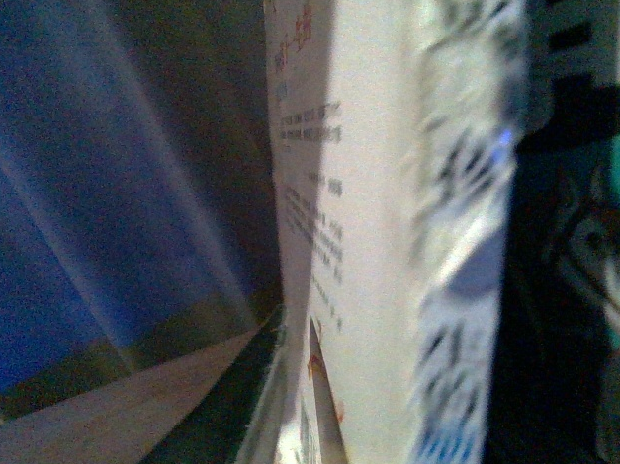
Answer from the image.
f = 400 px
Question: How far is point 258,403 away from point 83,112? [cm] Answer in JSON.
Answer: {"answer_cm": 34.7}

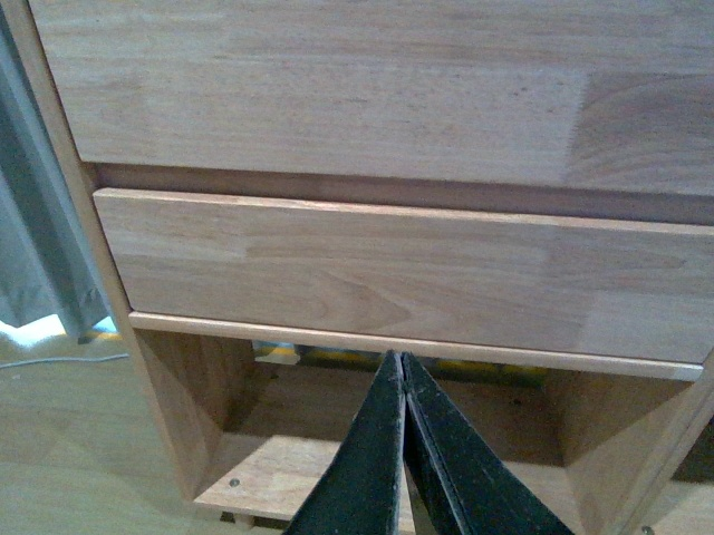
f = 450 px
Question: How far is point 190,161 away from point 272,504? [cm] Answer in JSON.
Answer: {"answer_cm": 52.1}

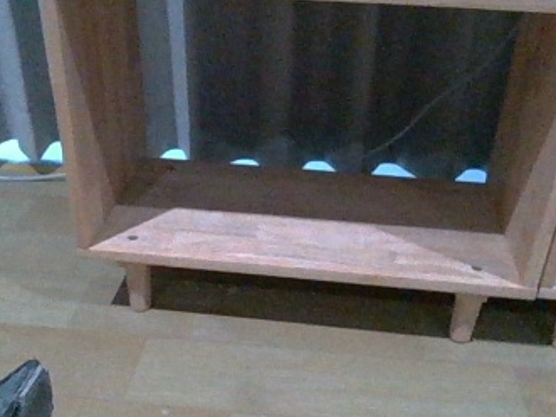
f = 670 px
Question: How far is point 136,412 away from point 57,301? [cm] Answer in JSON.
Answer: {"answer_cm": 25.7}

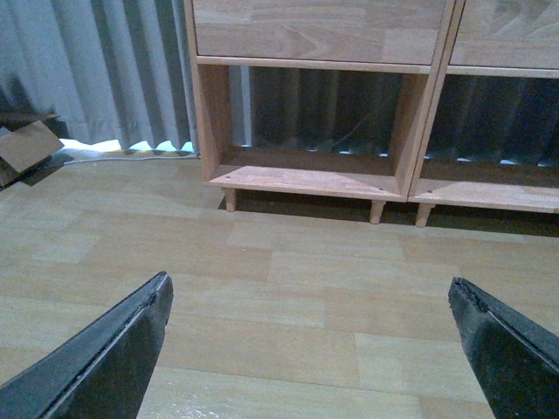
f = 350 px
Question: How far is point 38,280 away from point 13,189? [cm] Answer in JSON.
Answer: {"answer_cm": 53.6}

